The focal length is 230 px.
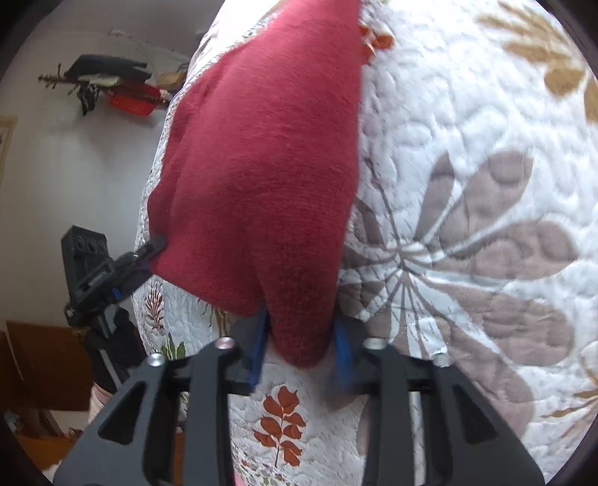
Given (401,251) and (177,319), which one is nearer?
(401,251)

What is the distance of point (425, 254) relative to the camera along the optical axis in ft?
0.313

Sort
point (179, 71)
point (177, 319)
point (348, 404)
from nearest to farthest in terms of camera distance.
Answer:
1. point (348, 404)
2. point (177, 319)
3. point (179, 71)

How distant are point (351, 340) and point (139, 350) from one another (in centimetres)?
29.5

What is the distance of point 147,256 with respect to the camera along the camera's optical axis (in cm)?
22.9

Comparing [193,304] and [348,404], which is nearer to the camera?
[348,404]

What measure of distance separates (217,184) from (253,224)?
4.1 centimetres

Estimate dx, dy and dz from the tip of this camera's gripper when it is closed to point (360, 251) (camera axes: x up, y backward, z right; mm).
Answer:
(34, 9, 31)

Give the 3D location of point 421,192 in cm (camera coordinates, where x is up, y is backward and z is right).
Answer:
(2.6, -9.8, 5.9)

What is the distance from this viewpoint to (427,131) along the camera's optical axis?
0.094 meters

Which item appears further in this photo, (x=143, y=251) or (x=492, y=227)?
(x=143, y=251)

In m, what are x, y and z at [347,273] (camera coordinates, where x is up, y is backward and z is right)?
(-0.015, -0.124, 0.026)

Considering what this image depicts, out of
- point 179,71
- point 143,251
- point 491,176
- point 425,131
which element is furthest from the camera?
point 179,71

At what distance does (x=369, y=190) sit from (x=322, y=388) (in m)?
0.126

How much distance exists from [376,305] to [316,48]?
0.156 m

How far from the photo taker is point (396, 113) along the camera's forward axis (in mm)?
106

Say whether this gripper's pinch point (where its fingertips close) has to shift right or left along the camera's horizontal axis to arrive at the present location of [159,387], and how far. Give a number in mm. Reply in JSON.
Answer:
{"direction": "left", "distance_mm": 47}

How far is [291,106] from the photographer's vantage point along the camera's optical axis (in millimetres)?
106

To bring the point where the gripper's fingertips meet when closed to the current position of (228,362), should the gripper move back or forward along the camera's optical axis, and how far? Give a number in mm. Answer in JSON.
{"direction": "back", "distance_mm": 54}

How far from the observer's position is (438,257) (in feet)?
0.297

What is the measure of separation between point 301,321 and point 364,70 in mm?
172

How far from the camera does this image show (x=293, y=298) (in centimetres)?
10.9

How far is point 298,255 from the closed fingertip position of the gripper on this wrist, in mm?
38

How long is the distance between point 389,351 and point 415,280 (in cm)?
3.9

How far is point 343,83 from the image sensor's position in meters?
0.106

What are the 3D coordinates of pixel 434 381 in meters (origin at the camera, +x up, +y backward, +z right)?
(-0.047, -0.060, 0.047)

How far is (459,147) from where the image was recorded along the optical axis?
83 millimetres
